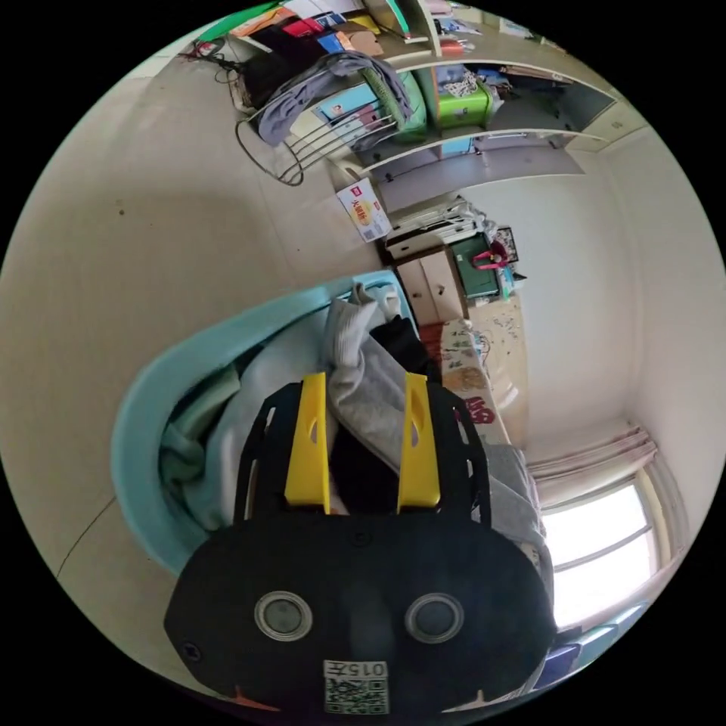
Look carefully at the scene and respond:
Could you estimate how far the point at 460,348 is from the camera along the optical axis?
5.541 feet

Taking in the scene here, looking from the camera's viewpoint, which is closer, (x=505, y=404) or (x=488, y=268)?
(x=488, y=268)

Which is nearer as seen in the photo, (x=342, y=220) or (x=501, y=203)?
(x=342, y=220)

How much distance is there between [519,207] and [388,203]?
201.4 cm

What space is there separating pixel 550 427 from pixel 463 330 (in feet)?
12.05

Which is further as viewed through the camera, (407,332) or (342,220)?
(342,220)

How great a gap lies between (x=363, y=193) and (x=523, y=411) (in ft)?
14.62

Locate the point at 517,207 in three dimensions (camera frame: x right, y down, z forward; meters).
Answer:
(2.267, -2.395, 2.084)

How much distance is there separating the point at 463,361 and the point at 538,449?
3.91 metres

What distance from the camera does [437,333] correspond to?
2.16m

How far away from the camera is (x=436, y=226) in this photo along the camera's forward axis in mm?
2054

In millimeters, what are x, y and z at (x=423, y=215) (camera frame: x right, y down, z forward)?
(684, -1777, 2031)

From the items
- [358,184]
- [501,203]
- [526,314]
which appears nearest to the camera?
[358,184]

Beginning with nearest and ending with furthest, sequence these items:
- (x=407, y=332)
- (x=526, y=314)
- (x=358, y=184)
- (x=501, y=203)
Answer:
(x=407, y=332) → (x=358, y=184) → (x=501, y=203) → (x=526, y=314)

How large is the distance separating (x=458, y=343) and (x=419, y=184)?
242.5cm

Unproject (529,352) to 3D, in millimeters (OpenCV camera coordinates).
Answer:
(2875, -283, 3039)

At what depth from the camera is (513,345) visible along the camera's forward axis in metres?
3.04

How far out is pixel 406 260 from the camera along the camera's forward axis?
228.4 centimetres

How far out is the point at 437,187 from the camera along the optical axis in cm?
214.9

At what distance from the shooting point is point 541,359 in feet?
9.91

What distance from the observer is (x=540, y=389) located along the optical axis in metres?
3.24

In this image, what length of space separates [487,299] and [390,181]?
2.28 m

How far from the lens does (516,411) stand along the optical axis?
350.5 cm
